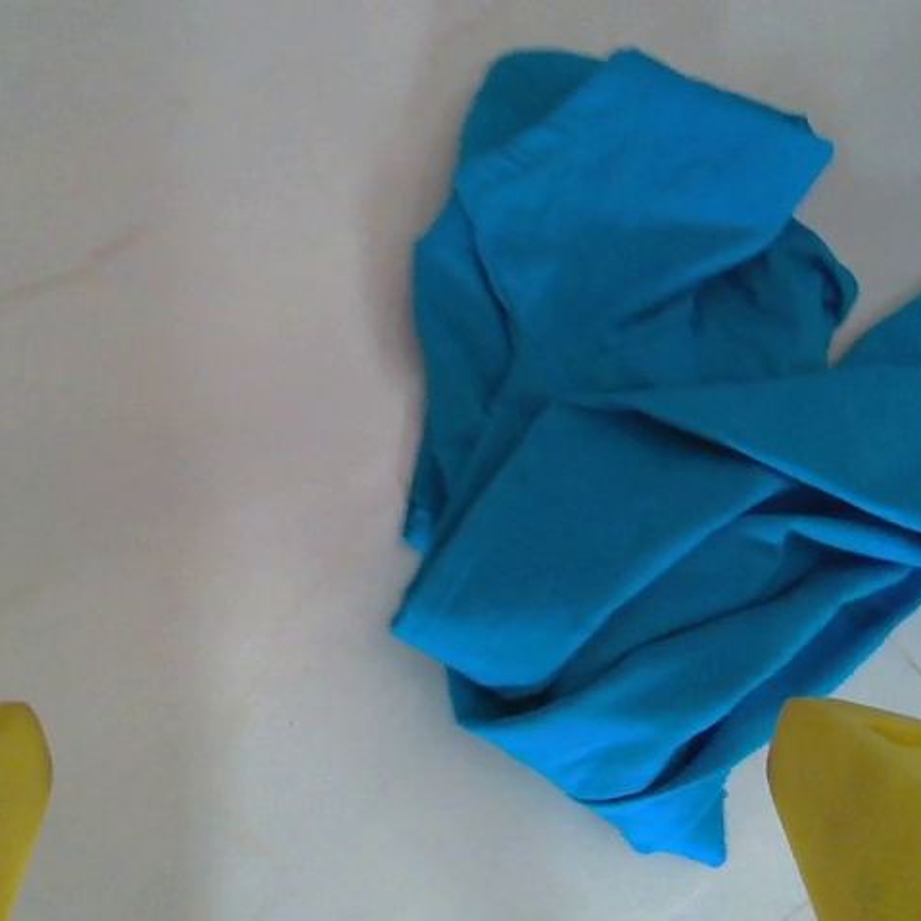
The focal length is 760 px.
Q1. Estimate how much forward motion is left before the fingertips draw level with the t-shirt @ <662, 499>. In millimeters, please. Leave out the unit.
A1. 151

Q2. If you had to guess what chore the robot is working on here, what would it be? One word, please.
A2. Laundry

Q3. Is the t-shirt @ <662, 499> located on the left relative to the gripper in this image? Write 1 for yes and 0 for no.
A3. 0

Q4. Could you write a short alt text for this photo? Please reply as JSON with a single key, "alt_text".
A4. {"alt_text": "A crumpled piece of blue fabric on a pale surface, with two yellow gripper tips at the lower corners"}

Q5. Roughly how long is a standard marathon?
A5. About 42.2 kilometres (26.2 miles)

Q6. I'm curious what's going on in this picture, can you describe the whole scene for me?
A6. A rumpled piece of bright blue fabric lies on a pale, off-white surface with a few faint lines in it. The cloth is bunched into loose folds and runs off the right edge of the view. Two yellow gripper tips poke in at the bottom left and bottom right corners.

